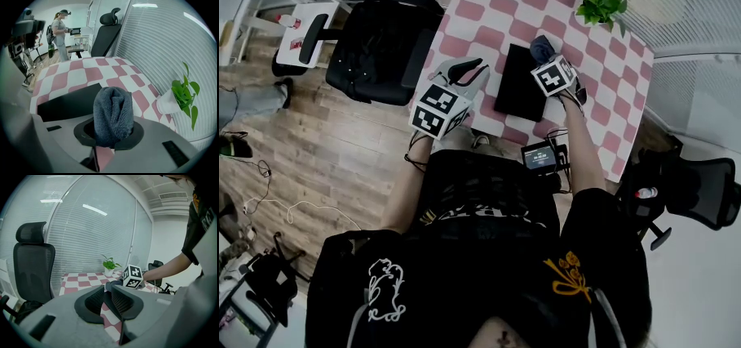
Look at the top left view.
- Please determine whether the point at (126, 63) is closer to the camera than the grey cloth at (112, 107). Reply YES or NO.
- NO
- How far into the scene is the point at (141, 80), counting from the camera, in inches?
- The depth is 10.3 in.
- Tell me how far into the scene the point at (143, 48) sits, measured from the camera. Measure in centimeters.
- About 27.7 cm from the camera.
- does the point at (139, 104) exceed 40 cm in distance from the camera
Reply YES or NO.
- NO
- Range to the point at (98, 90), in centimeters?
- Looks like 15.0 cm.
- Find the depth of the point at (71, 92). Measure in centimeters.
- About 12.7 cm.
